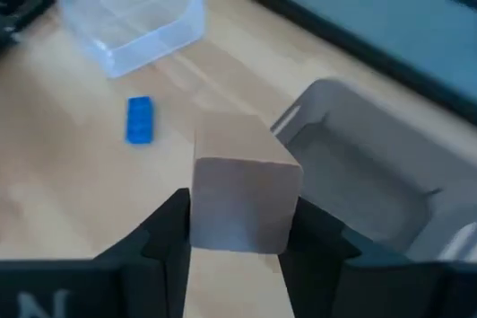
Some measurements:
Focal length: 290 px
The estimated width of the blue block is 1.4 in.
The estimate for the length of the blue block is 2.6 in.
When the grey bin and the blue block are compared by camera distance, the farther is the blue block.
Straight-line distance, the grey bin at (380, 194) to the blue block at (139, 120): 12.3 in.
